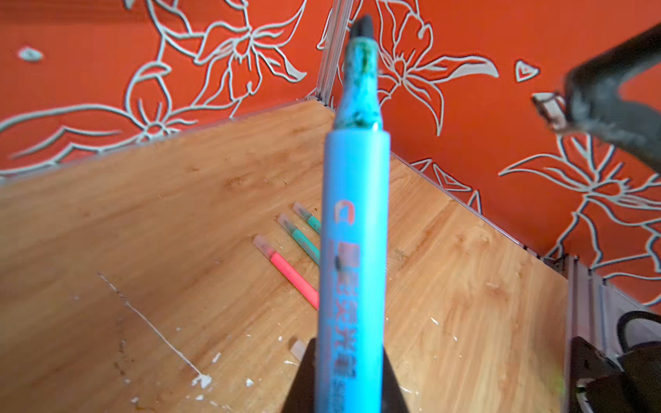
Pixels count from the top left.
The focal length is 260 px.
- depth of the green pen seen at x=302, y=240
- Roughly 407 millimeters from the viewpoint.
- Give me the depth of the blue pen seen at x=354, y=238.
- The depth is 56 millimeters.
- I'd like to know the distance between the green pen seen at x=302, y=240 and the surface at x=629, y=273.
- It's about 665 millimeters.
